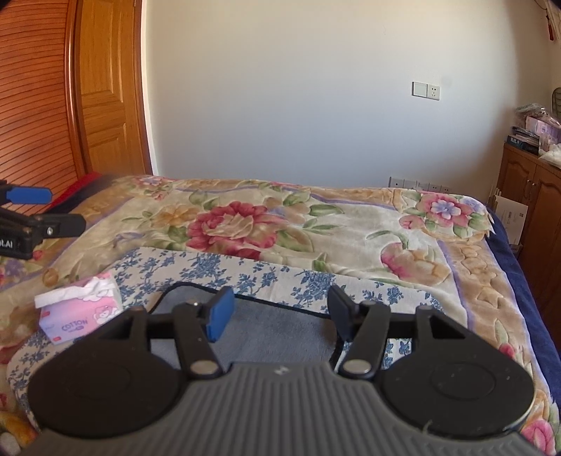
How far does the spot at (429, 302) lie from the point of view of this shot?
Around 391 millimetres

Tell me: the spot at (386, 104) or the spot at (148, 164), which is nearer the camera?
The spot at (386, 104)

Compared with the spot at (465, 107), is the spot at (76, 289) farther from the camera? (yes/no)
No

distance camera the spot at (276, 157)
Around 1630 millimetres

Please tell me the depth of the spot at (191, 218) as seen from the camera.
Around 746 millimetres

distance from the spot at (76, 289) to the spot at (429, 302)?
Around 583 millimetres

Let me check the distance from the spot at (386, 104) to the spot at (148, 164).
Around 1771 millimetres

